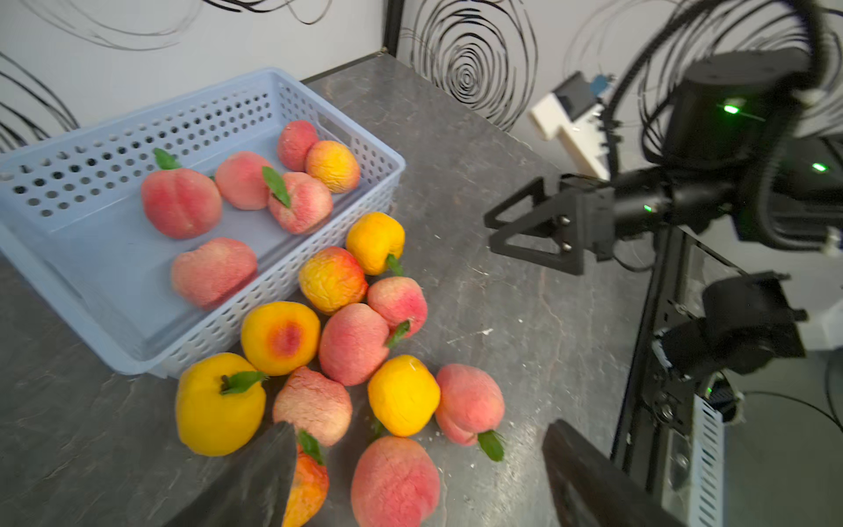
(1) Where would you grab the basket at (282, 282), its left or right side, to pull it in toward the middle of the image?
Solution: Right.
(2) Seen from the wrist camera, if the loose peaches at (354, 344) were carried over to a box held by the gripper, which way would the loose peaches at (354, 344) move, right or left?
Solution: Right.
